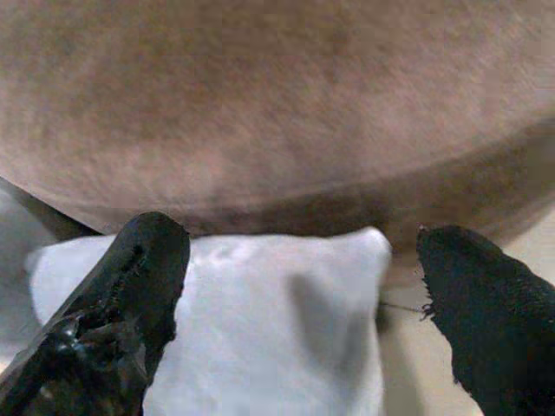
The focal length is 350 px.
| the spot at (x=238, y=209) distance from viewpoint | 7.7 inches. |
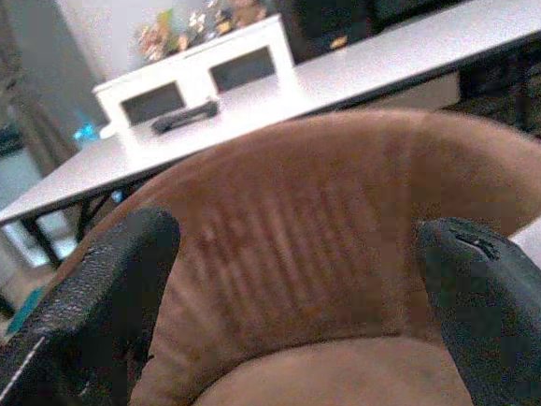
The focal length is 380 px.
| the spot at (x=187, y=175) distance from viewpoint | 27.3 inches. |
